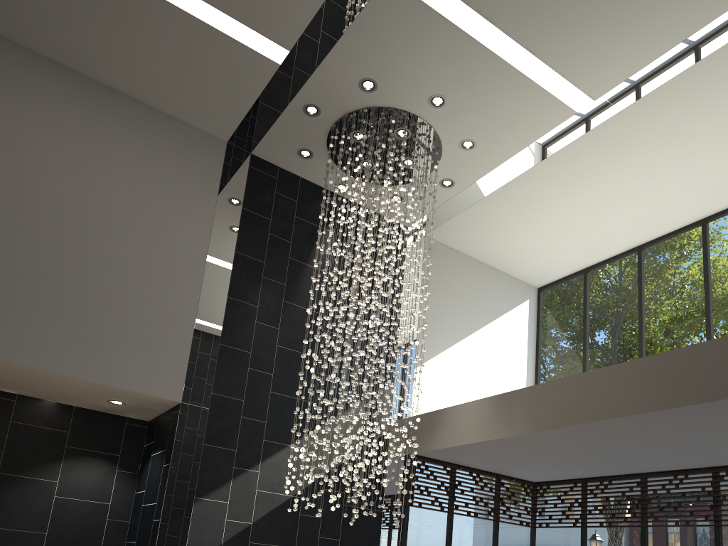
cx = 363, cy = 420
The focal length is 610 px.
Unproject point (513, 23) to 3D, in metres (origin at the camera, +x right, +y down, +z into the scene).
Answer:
(1.28, -3.39, 5.24)

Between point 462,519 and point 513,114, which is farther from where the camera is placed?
point 462,519

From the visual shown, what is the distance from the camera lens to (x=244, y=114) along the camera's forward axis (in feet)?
21.7

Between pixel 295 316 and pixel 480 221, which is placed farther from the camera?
pixel 480 221

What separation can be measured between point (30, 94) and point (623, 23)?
18.0 feet

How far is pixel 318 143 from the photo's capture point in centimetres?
696

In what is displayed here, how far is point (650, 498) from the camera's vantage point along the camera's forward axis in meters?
7.42

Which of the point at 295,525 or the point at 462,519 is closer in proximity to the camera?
the point at 295,525

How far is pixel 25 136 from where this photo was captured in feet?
19.3

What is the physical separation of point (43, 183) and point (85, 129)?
78 centimetres

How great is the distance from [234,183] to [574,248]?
4.68 metres

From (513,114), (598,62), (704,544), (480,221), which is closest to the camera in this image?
(598,62)

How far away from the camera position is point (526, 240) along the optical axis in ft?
27.8

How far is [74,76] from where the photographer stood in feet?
20.4

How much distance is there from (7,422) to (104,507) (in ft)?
4.46

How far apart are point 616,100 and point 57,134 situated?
18.0ft

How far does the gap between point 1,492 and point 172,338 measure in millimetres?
2430

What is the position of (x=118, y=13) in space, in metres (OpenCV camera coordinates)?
(-2.21, -3.66, 5.53)

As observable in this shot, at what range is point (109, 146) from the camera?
6.31m

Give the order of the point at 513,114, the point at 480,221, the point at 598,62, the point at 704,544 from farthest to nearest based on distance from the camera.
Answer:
the point at 480,221
the point at 704,544
the point at 513,114
the point at 598,62

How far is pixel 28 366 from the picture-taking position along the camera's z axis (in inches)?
220

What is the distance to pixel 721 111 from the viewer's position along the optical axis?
595 cm

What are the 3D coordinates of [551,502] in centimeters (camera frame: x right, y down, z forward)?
(265, 117, 866)
